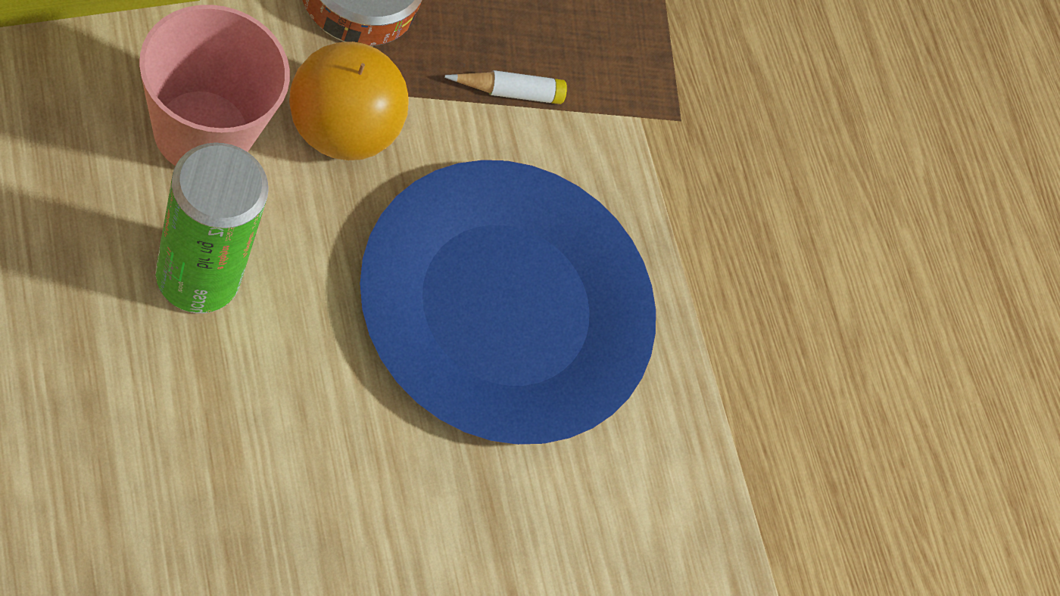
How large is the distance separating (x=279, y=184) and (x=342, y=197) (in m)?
0.042

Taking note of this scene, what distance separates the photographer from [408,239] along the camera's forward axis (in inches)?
37.88

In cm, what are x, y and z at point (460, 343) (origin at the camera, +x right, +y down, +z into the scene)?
(-4.6, 3.0, 95.2)

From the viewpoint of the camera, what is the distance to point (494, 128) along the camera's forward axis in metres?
1.030

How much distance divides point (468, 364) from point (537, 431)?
64 millimetres

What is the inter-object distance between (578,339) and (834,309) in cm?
128.6

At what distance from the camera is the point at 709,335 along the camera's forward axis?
2107 mm

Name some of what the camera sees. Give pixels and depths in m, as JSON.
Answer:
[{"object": "can", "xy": [210, 226], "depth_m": 0.795}, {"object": "cup", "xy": [211, 79], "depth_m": 0.957}]

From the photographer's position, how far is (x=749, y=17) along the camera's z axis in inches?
93.17

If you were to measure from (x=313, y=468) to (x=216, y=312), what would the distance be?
0.118 meters

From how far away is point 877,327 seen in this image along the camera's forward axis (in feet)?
7.224

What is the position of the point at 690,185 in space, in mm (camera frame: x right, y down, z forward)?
(243, -171, 2201)

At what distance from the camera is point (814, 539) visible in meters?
2.028

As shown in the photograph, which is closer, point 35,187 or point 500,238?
point 35,187

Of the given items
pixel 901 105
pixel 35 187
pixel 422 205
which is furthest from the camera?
pixel 901 105

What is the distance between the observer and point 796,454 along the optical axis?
2073 millimetres

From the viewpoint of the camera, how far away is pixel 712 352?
2097mm
